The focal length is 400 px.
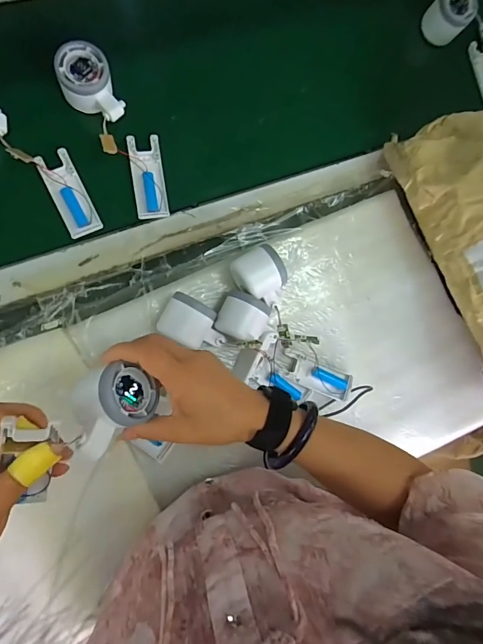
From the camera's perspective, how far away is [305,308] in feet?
1.769

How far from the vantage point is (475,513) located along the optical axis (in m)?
0.311

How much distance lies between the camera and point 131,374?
34.6 cm

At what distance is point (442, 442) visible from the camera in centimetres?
58.4

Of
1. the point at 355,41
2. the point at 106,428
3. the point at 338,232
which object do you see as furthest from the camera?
the point at 355,41

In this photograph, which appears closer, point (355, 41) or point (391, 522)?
point (391, 522)

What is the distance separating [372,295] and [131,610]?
46.3 centimetres

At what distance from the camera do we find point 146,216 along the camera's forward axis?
0.506 metres

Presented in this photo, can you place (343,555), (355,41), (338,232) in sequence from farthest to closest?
(355,41)
(338,232)
(343,555)

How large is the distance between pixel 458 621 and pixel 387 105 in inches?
28.61

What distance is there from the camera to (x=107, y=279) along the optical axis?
1.630 feet

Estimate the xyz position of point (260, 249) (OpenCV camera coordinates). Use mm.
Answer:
(23, -89, 491)

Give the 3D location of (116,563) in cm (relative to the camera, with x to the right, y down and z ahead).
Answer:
(-15.0, 29.1, 48.0)

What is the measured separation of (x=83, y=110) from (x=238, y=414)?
0.411 m

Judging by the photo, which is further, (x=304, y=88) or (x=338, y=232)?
(x=304, y=88)

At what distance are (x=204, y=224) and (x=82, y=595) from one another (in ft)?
1.552

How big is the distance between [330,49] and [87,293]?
23.20 inches

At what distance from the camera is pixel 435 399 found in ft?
1.950

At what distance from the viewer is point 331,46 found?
68.7 centimetres

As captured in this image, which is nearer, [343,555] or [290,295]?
[343,555]

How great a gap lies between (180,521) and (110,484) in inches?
4.55

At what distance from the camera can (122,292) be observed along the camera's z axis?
50.0 centimetres

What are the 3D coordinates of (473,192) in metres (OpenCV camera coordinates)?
(0.276, -0.154, 0.474)
